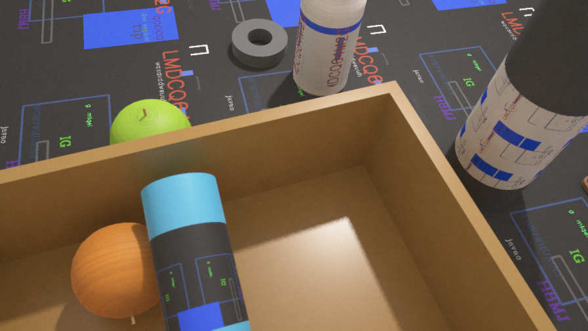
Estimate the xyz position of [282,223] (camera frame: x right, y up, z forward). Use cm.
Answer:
(-1.2, -5.9, 46.4)

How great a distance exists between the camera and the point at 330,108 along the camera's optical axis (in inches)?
15.84

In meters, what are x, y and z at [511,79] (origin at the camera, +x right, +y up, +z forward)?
(0.181, 0.072, 0.383)

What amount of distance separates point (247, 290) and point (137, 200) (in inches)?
5.06

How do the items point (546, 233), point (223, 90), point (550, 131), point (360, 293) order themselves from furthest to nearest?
point (223, 90) → point (546, 233) → point (360, 293) → point (550, 131)

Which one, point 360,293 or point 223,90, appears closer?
point 360,293

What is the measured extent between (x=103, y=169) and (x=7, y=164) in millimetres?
191

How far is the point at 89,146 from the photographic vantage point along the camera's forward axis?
49.9 cm

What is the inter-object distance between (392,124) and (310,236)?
136mm

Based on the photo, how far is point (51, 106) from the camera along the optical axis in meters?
0.525

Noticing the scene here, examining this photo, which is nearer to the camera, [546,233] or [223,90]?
[546,233]

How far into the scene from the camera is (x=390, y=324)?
0.417m

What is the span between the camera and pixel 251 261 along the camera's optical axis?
439 millimetres

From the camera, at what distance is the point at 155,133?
0.430m

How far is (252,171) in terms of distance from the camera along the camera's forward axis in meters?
0.441

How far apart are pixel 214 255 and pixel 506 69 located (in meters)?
0.285

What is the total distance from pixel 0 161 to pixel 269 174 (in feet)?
0.928

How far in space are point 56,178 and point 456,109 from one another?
1.478ft

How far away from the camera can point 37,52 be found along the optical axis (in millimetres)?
570

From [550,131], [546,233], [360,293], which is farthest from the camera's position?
[546,233]

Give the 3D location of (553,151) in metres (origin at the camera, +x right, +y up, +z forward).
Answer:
(0.232, 0.013, 0.411)

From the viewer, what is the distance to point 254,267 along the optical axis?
436 mm
